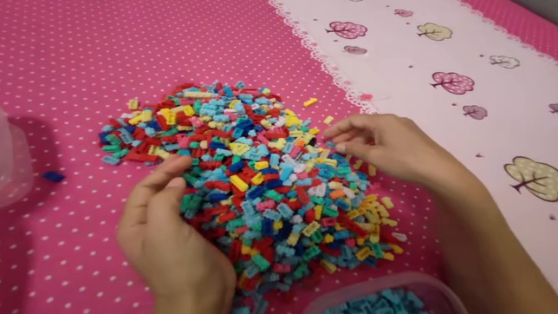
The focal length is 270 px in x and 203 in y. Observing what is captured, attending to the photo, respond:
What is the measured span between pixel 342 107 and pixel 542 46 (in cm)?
52.2

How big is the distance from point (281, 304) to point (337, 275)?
0.169ft

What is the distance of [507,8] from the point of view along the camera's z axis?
0.516 metres

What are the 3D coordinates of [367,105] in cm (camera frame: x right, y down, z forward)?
(12.2, -9.2, 35.5)

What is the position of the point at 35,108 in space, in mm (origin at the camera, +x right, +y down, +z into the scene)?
(-250, -69, 307)

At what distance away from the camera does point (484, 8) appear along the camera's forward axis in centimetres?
51.5

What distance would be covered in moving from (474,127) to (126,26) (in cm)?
53.4

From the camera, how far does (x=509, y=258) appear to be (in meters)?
0.192

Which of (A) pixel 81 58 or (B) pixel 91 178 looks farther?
(A) pixel 81 58

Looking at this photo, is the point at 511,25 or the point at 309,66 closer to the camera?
the point at 309,66

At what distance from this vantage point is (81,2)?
391 mm

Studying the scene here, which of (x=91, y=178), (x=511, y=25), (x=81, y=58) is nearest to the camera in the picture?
(x=91, y=178)

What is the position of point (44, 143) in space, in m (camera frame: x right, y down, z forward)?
(-0.222, -0.020, 0.290)

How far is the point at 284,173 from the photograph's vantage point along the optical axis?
0.799 ft

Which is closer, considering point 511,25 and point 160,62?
point 160,62

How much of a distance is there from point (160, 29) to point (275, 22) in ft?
0.595

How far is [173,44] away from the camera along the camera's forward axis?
14.66 inches

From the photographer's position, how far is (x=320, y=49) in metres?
0.406

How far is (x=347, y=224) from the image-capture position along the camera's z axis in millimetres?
253

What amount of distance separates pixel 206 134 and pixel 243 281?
0.162 meters

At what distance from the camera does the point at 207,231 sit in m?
0.260

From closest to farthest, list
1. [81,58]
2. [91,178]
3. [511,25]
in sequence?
[91,178], [81,58], [511,25]

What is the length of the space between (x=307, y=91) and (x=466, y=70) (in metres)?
0.311
